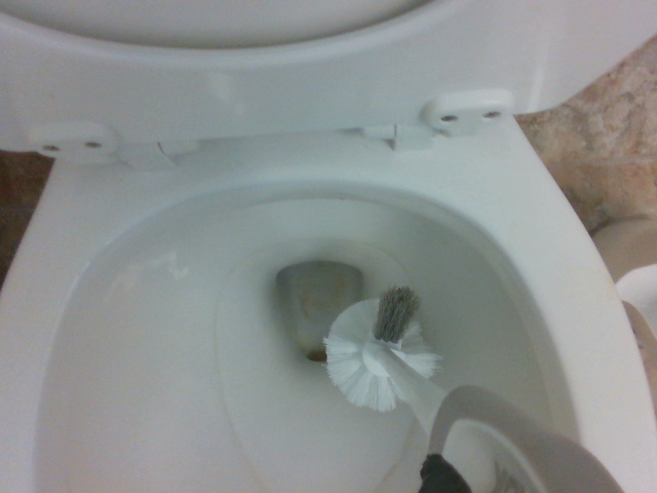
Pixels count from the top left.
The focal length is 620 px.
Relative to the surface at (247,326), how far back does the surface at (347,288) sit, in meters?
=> 0.088 meters
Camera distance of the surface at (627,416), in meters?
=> 0.312 meters
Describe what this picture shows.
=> A brush with a light-coloured handle is held inside an open white toilet, with the seat raised and brownish flooring visible at the sides.
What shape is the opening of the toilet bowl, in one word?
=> Oval
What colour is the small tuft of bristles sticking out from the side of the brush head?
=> The small tuft is grey.
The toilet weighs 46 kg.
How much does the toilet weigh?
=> 46 kg
